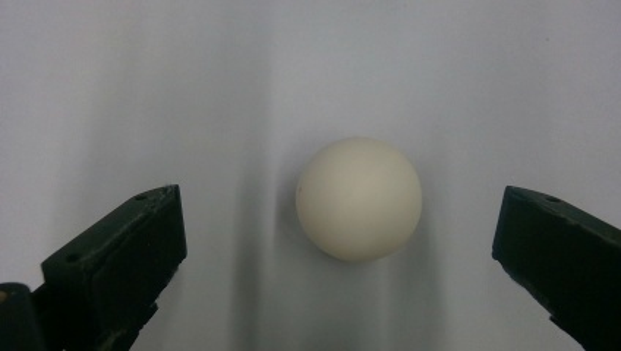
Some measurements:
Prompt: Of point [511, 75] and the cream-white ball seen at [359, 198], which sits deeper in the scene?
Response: point [511, 75]

